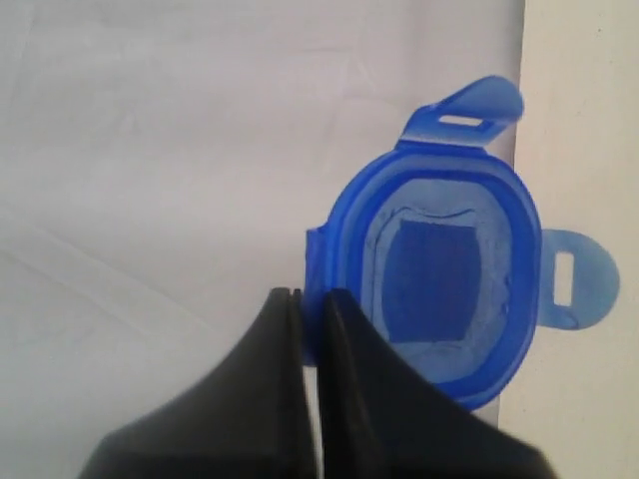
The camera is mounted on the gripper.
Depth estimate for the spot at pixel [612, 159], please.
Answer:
14.5 inches
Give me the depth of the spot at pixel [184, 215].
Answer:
15.5 inches
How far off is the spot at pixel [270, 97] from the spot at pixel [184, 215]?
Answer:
4.8 inches
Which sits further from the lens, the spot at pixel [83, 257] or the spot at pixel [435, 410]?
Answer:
the spot at pixel [83, 257]
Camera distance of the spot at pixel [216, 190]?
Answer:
15.8 inches
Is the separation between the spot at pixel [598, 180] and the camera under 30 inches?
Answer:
yep
